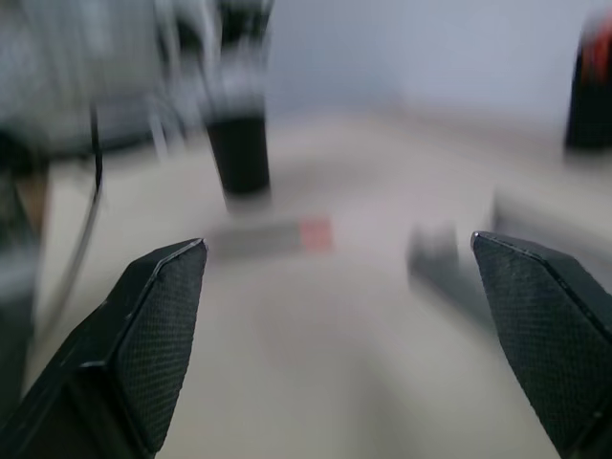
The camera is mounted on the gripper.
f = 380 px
quick q: the surface at (111, 401) farther from cam than the surface at (260, 117)? True or false?
Answer:
false
how much behind the surface at (140, 428) is the surface at (242, 192)
Answer:
About 388 millimetres further away.
Give me the range from the camera to the surface at (158, 432).
Answer:
The surface at (158, 432) sits about 67 millimetres away.
Find the distance between the surface at (144, 385) and the camera.
Answer:
I'd say 63 millimetres.
